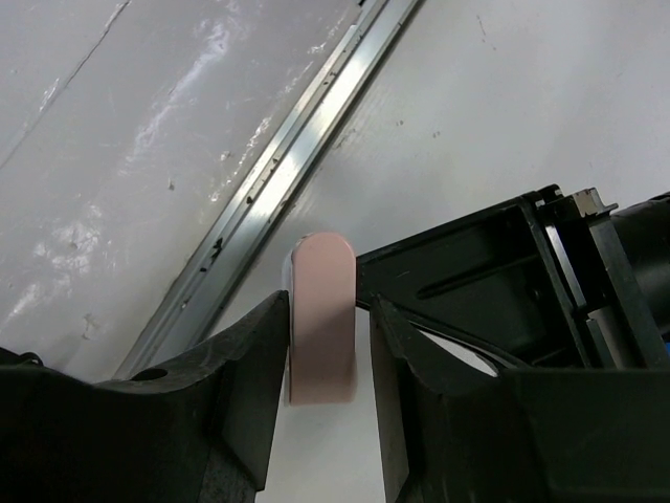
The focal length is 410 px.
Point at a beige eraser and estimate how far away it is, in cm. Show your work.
Pixel: (321, 267)
Edges: (321, 233), (321, 402)
Apparent size = 402 - 233 = 169 px
Actual size ≈ 5.9 cm
Depth = focal length * actual size / apparent size = 410 * 5.9 / 169 = 14.3 cm
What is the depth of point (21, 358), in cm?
30.8
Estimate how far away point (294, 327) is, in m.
0.140
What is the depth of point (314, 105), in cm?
37.9
